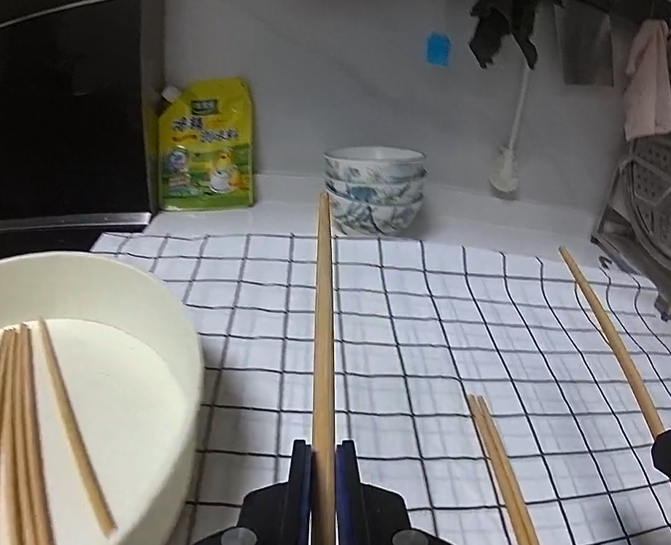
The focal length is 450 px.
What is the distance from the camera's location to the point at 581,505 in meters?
0.236

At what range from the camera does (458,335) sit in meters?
0.386

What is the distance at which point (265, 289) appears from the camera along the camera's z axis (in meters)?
0.414

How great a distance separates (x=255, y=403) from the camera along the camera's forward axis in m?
0.296

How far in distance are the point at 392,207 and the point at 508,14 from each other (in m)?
0.260

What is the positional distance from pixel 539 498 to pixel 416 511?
0.286 feet

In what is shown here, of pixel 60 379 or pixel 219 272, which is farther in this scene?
pixel 219 272

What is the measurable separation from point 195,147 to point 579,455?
21.40 inches

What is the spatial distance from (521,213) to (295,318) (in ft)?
1.368

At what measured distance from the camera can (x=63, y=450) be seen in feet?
0.695

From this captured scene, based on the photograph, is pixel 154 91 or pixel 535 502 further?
pixel 154 91

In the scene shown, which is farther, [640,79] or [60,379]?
[640,79]

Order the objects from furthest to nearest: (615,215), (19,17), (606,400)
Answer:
(615,215)
(19,17)
(606,400)

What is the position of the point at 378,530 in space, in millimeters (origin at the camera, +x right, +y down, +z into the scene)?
(9, 50, 77)

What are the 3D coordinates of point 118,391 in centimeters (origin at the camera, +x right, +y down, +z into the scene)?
(-14.2, 7.4, 25.9)

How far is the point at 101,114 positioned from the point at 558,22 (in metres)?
0.583

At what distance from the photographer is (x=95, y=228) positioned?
521 millimetres

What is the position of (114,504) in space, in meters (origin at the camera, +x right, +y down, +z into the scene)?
(-0.117, 0.118, 0.190)

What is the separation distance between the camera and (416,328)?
386 mm

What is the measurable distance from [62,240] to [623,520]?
644mm

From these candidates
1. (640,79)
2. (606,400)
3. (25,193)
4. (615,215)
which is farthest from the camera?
(615,215)

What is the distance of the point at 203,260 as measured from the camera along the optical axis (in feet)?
1.443

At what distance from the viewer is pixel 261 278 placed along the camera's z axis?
1.400ft
